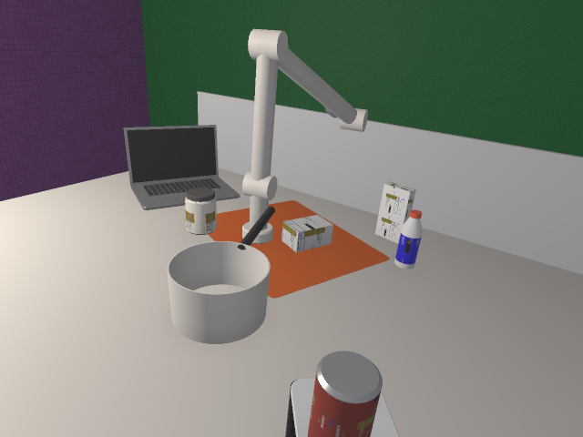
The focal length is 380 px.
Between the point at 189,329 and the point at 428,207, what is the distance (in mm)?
967

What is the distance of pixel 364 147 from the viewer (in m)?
1.42

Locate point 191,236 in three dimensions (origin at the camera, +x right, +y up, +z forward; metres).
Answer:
(-0.288, -0.051, 1.101)

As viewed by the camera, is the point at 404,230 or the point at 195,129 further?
the point at 195,129

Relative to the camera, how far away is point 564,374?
71.2 centimetres

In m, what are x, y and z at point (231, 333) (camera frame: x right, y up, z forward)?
(-0.112, -0.216, 0.714)

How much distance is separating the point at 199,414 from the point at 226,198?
881mm

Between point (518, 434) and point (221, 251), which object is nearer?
point (518, 434)

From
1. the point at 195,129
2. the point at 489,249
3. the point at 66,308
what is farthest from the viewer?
the point at 195,129

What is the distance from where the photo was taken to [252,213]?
3.513 feet

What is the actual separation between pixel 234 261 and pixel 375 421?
48.0 centimetres

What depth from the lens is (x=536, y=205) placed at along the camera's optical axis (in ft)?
3.84

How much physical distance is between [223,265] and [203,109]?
115.1 cm

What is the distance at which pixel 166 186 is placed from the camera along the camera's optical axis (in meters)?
1.42

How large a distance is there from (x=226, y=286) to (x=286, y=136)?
2.883 ft

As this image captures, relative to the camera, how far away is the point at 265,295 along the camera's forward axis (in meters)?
0.75

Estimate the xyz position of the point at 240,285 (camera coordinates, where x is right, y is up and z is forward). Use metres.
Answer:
(-0.117, -0.155, 0.881)

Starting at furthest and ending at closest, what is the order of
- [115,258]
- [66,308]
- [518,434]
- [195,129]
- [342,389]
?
[195,129]
[115,258]
[66,308]
[518,434]
[342,389]

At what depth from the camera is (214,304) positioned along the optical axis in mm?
675

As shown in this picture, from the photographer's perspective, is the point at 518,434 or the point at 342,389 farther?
the point at 518,434

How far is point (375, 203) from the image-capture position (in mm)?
1463

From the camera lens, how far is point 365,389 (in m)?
0.36

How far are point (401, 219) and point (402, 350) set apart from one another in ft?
1.57
